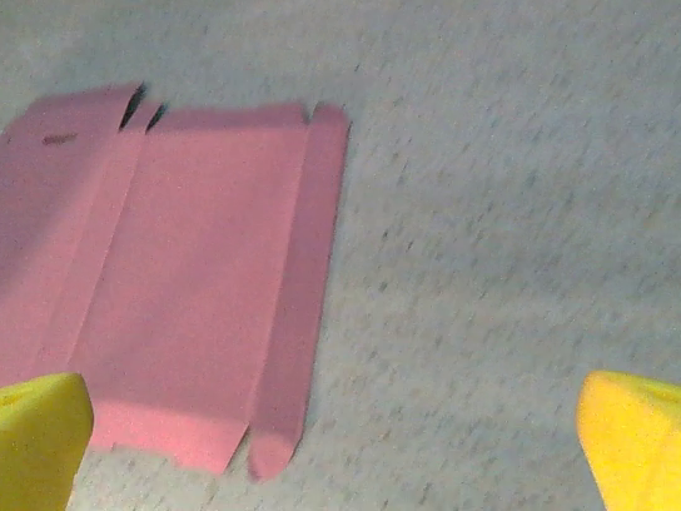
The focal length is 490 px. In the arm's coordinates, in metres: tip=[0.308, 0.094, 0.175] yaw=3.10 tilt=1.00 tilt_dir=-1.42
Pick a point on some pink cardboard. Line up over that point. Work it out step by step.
Pink cardboard: at (145, 254)
Where the gripper would land: (434, 453)
Offset right in the picture ~ -0.181 m
Offset up in the picture ~ 0.128 m
Picture right, in the arm's axes = (cos(yaw), sin(yaw)) = (cos(3.10), sin(3.10)) = (-0.999, 0.042)
Picture up, in the arm's axes = (-sin(yaw), cos(yaw)) = (-0.042, -0.999)
Move = offset right * picture right + offset up * picture up = -0.181 * (-0.999, 0.042) + 0.128 * (-0.042, -0.999) = (0.175, -0.135) m
Goal = tip + move = (0.308, 0.094) + (0.175, -0.135) = (0.483, -0.041) m
Distance to move = sqrt(0.175**2 + (-0.135)**2) = 0.221 m
Lined up to begin with (within 0.02 m)? 0.221 >= 0.02, so no
